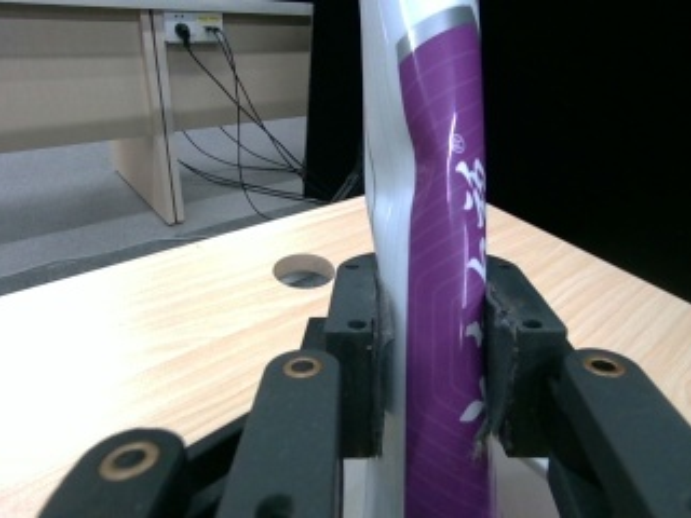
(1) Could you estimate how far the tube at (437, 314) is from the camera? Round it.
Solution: The camera sees the tube at (437, 314) at a depth of 8 cm.
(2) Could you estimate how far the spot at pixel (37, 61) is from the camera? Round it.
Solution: The camera sees the spot at pixel (37, 61) at a depth of 126 cm.
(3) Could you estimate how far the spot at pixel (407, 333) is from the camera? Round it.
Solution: The camera sees the spot at pixel (407, 333) at a depth of 8 cm.
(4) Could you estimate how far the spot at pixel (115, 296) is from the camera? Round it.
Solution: The camera sees the spot at pixel (115, 296) at a depth of 34 cm.
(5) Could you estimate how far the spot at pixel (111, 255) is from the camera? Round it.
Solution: The camera sees the spot at pixel (111, 255) at a depth of 152 cm.
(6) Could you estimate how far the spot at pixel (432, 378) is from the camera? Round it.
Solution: The camera sees the spot at pixel (432, 378) at a depth of 8 cm.
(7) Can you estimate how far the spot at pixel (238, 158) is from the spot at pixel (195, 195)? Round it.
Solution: Between the spot at pixel (195, 195) and the spot at pixel (238, 158), the distance is 29 cm.
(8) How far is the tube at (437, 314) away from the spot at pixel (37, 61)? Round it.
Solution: The tube at (437, 314) and the spot at pixel (37, 61) sit about 151 cm from each other.
